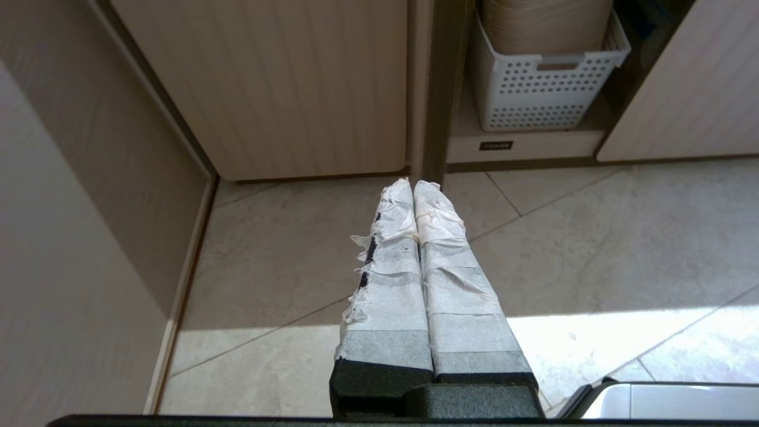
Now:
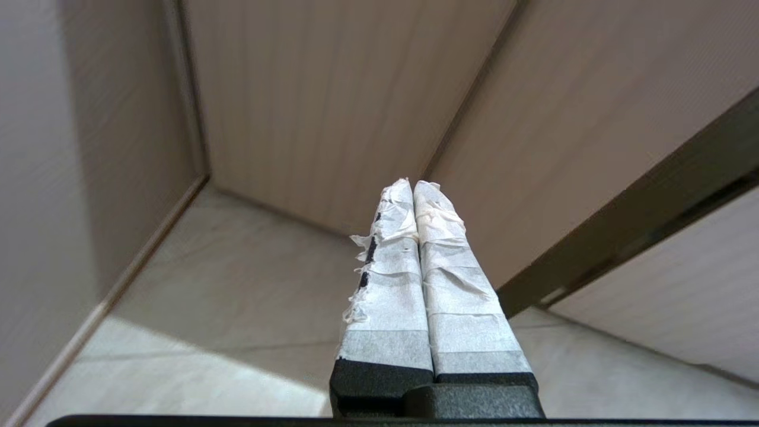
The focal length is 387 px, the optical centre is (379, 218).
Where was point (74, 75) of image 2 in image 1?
[30, 93]
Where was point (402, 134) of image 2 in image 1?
[366, 27]
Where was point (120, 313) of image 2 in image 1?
[189, 325]
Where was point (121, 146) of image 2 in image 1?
[115, 161]
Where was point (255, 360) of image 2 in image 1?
[329, 317]
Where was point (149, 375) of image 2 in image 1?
[238, 366]
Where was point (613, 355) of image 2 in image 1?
[684, 179]
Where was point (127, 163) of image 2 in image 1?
[128, 177]
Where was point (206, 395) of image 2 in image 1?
[297, 364]
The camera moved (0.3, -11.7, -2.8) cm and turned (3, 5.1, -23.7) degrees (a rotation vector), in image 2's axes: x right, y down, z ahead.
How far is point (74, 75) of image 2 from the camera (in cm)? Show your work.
Same point in image 1: (30, 93)
Lens distortion: small
Without the rotation = (30, 93) rotated by (-3, -5.1, 23.7) degrees = (57, -38)
Parallax in y = -38 - 75 = -113 px
Pixels from centre = -38 - 218 = -256 px
Depth = (focal length * move down - pixels from centre * move ahead) / parallax = (387 * (-11.7) - (-256) * (-2.8)) / (-113) = (-4527.9 - 716.8) / (-113) = -5244.7 / (-113) = 46.4 cm
